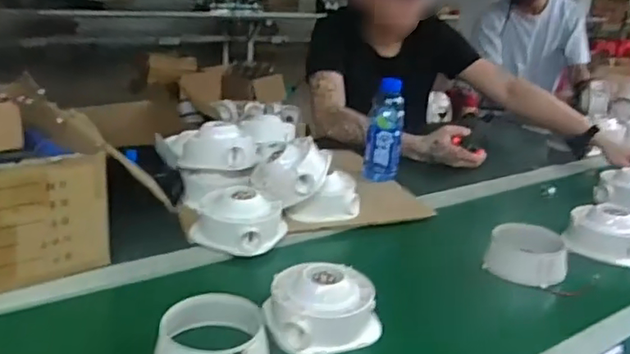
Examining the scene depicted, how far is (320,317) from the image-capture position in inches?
26.84

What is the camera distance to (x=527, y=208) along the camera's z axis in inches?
45.53

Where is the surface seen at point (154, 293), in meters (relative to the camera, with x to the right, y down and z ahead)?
(-0.237, 0.173, 0.866)

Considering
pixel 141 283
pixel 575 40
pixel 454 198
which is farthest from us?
pixel 575 40

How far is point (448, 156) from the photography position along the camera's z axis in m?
1.293

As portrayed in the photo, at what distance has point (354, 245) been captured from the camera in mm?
1047

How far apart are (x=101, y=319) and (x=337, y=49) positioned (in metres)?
1.020

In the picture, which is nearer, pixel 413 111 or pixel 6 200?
pixel 6 200

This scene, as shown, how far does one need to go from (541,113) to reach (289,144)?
2.552 feet

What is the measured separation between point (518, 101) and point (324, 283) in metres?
0.984

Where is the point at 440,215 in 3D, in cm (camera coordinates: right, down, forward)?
(22.9, 7.0, 106.2)

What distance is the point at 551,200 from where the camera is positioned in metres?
1.189

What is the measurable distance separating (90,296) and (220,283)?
184mm

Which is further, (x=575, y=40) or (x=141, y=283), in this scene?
(x=575, y=40)

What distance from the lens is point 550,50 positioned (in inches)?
82.03

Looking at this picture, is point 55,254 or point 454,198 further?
point 454,198

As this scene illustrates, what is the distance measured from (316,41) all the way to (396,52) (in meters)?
0.225

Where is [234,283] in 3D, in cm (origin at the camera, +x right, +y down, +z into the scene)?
(-12.4, 16.5, 89.9)

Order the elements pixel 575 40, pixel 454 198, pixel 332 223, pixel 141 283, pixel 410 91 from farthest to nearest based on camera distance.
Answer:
pixel 575 40 > pixel 410 91 > pixel 454 198 > pixel 332 223 > pixel 141 283

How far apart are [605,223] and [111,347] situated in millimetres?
819

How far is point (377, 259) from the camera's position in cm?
102.1

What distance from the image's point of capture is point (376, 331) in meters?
0.732

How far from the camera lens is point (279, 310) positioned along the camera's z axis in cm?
72.5
